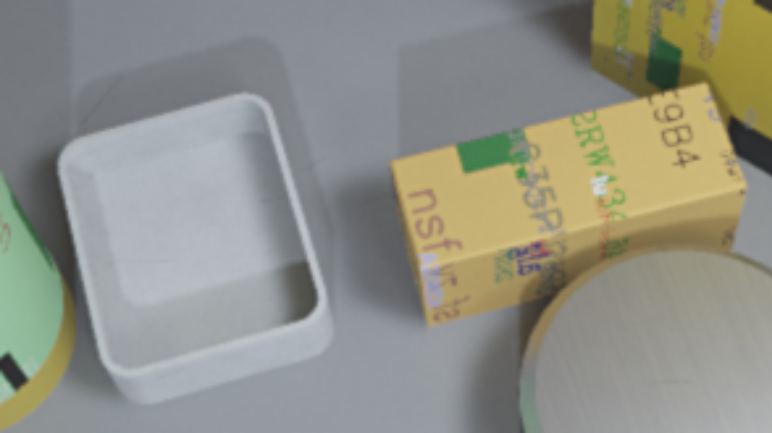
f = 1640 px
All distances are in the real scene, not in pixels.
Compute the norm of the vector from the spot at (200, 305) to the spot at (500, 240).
9.3 cm
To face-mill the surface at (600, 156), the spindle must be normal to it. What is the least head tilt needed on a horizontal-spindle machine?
90 deg
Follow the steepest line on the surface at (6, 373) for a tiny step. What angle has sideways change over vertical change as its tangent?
0 deg
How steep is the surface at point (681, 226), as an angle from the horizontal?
90 deg
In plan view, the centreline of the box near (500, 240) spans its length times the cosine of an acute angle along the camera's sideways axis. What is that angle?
14 deg
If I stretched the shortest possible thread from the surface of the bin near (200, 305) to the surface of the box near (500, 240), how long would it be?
2.5 cm
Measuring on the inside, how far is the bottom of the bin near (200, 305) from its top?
1.8 cm
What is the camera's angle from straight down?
28 deg
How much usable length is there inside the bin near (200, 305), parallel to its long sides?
7.4 cm
